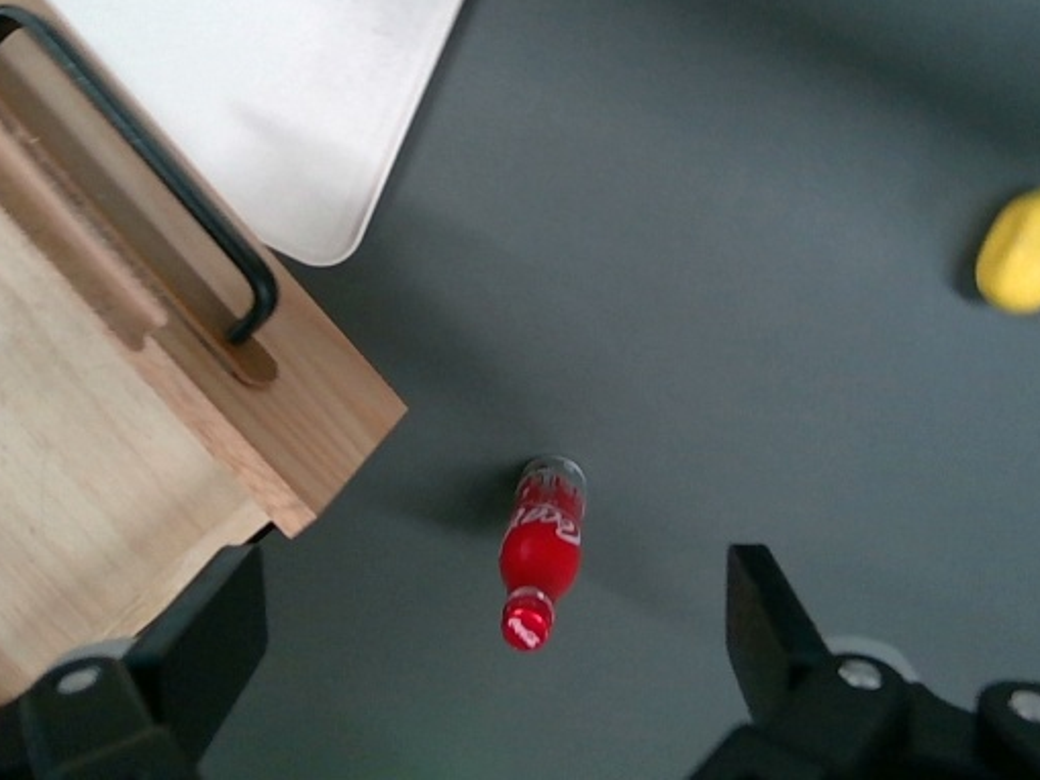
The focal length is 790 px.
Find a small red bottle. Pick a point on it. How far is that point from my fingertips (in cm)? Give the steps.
Where the fingertips would meet: at (487, 561), depth ≈ 15.5 cm
Small red bottle: at (546, 538), depth ≈ 49.8 cm
Forward = object depth - fingertip depth = 49.8 - 15.5 = 34.3 cm
Right of the fingertips ≈ 1.6 cm
Down from the fingertips ≈ 10.3 cm
Straight-line distance = √(forward² + right² + down²) = √(34.3² + 1.6² + 10.3²) = 35.8 cm
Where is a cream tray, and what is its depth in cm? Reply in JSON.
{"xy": [223, 3], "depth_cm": 56.5}
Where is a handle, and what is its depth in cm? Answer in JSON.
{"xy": [172, 174], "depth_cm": 31.2}
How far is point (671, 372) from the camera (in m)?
0.594
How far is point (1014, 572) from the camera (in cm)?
60.4
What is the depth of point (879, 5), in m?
0.532
